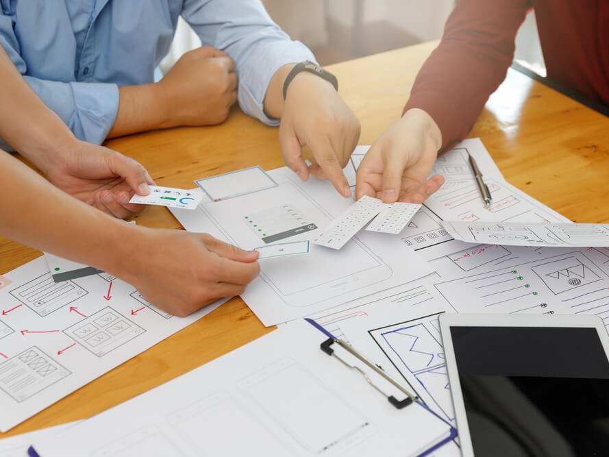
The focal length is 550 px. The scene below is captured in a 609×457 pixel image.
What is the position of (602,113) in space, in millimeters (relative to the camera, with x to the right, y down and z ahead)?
(585, -226, 1095)

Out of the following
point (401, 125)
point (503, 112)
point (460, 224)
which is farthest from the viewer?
point (503, 112)

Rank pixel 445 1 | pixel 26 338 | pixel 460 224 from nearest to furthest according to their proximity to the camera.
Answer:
pixel 26 338 < pixel 460 224 < pixel 445 1

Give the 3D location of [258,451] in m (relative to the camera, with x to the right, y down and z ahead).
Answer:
(-0.04, 0.19, 0.48)

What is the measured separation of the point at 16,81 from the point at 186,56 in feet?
1.12

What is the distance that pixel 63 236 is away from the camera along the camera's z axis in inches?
24.2

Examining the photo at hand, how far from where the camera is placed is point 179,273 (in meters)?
0.64

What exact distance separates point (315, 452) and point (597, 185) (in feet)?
2.21

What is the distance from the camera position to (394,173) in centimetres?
83

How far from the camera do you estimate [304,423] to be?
0.51m

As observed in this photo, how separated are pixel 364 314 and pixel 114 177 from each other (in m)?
0.45

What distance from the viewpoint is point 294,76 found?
3.36 ft

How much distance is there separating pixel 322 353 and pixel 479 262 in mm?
275

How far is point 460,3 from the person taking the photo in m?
1.15

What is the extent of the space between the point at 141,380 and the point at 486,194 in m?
0.58

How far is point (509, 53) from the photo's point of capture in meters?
1.12

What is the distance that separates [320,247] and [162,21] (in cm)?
65

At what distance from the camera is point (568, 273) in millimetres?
716

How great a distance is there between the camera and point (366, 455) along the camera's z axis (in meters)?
0.48

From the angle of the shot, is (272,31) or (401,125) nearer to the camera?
(401,125)

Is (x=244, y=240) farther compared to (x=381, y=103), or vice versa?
(x=381, y=103)

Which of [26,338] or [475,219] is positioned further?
[475,219]

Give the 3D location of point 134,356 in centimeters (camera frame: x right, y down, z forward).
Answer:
(-18, 14, 60)
